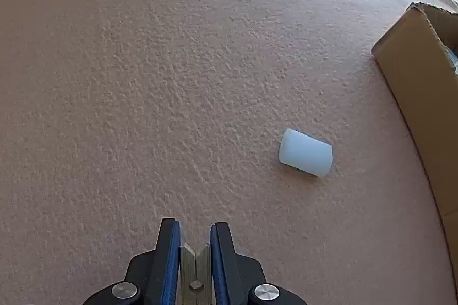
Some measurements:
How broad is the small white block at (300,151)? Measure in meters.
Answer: 0.019m.
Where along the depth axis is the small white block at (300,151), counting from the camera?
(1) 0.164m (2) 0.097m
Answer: 1
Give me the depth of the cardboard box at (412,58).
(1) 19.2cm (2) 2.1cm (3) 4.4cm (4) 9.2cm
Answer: 1
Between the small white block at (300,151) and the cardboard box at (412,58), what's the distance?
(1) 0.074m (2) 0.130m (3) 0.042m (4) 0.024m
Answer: 2
